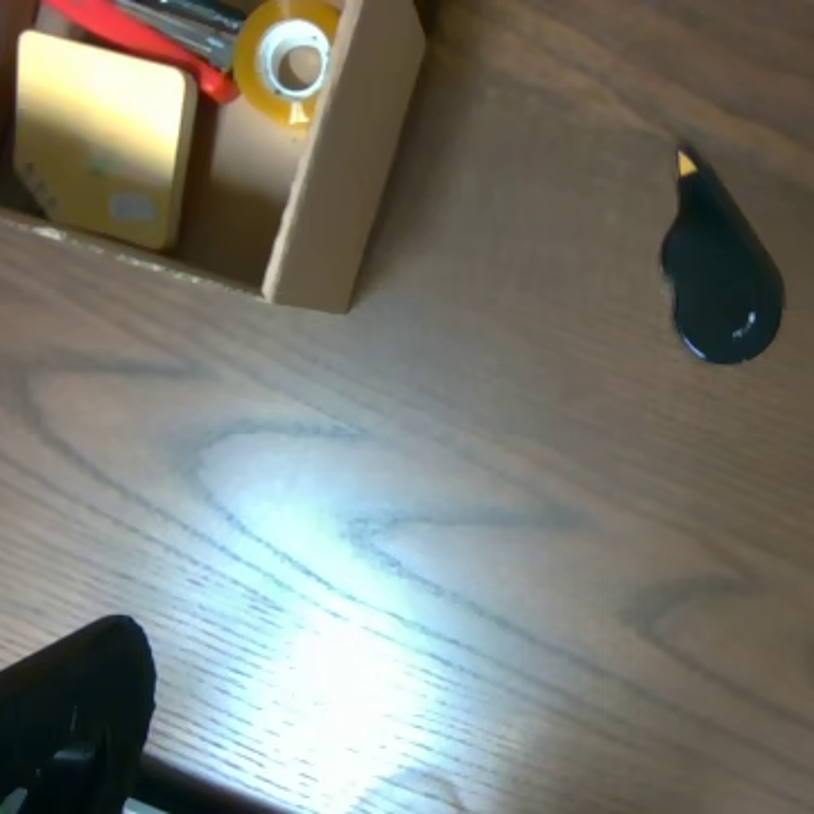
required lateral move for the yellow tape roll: left
